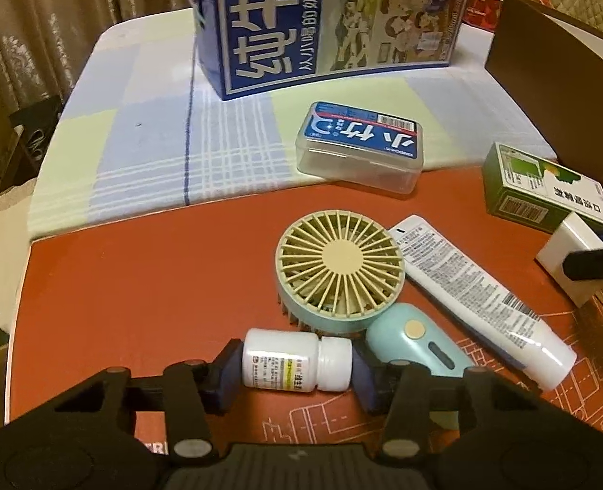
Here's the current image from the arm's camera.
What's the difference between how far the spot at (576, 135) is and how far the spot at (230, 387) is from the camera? 13.7 centimetres
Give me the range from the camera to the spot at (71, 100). 30.7 centimetres
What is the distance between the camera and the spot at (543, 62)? 27.3 centimetres
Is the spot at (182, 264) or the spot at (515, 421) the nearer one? the spot at (515, 421)
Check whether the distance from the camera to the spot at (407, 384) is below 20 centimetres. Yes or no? yes
